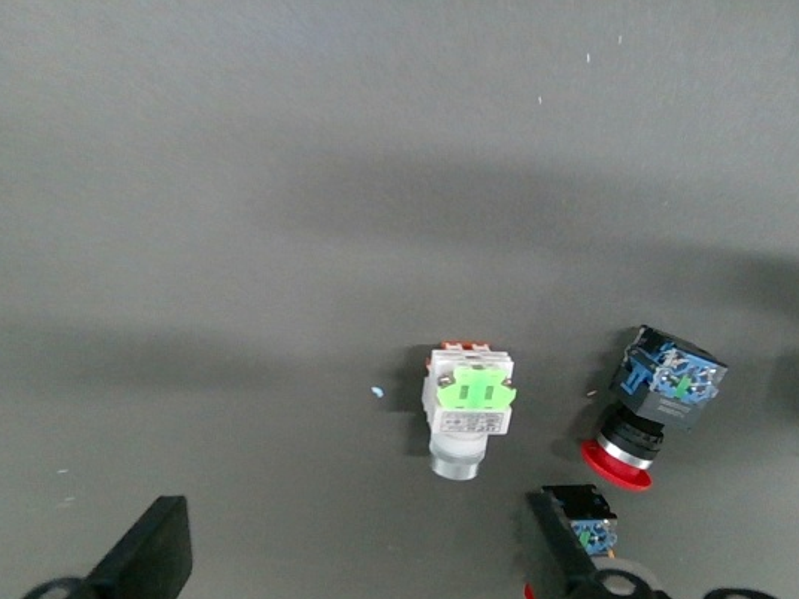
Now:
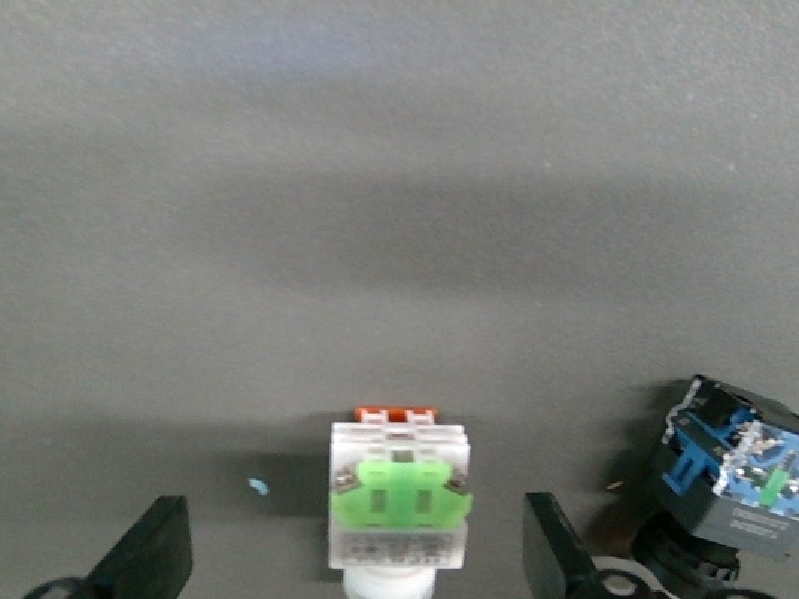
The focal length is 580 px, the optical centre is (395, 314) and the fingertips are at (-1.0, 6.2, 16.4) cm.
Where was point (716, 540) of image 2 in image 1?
[649, 418]
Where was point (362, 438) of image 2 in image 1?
[452, 358]
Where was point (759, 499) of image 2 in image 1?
[674, 394]
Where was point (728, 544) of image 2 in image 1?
[656, 420]
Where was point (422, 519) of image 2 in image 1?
[487, 403]
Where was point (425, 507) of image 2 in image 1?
[489, 396]
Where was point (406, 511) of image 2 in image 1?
[478, 399]
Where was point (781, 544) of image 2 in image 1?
[686, 421]
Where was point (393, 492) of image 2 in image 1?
[472, 386]
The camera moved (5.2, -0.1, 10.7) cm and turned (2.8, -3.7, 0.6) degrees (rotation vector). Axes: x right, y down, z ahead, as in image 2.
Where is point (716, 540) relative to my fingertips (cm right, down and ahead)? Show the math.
Match in image 1: (649, 418)
Lens distortion: small
Without the rotation = (649, 418) rotated by (-2.8, 3.7, -0.6) degrees = (699, 448)
Shift in y = 448 − 540 = -92 px
Pixels from centre = 448 − 314 = 134 px
Depth = (focal length × move down − pixels from centre × move ahead) / shift = (580 × (-0.1) − 134 × 10.7) / (-92) = (-58 − 1433.8) / (-92) = -1491.8 / (-92) = 16.2 cm
Right of the camera ≈ 9.1 cm
Down from the camera ≈ 6.4 cm
From the fingertips = (right, down, depth) − fingertips = (9.1, 6.4, 16.2) − (-1.0, 6.2, 16.4) = (10.1, 0.2, -0.2) cm
If I closed now, would that point be between the fingertips? no
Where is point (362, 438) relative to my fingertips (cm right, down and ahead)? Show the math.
Match in image 1: (452, 358)
Lens distortion: small
Without the rotation = (452, 358) rotated by (-2.8, 3.7, -0.6) degrees = (491, 386)
Shift in x = 491 − 362 = 129 px
Pixels from centre = 491 − 395 = 96 px
Depth = (focal length × move right − pixels from centre × move ahead) / shift = (580 × 5.2 − 96 × 10.7) / 129 = (3016 − 1027.2) / 129 = 1988.8 / 129 = 15.4 cm
Right of the camera = (x − centre x) × depth / focal length = (362 − 395) × 15.4 / 580 = -0.9 cm
Down from the camera = (y − centre y) × depth / focal length = (438 − 314) × 15.4 / 580 = 3.3 cm
From the fingertips = (right, down, depth) − fingertips = (-0.9, 3.3, 15.4) − (-1.0, 6.2, 16.4) = (0.1, -2.9, -1.0) cm
If I closed now, would that point be between the fingertips? no
